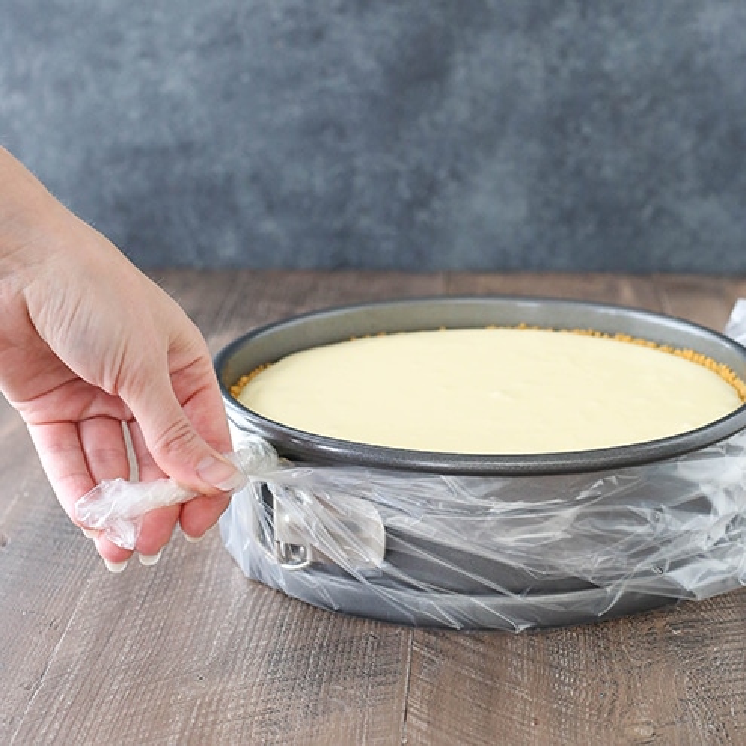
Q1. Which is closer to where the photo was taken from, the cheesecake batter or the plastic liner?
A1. The plastic liner

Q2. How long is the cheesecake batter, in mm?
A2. 230 mm

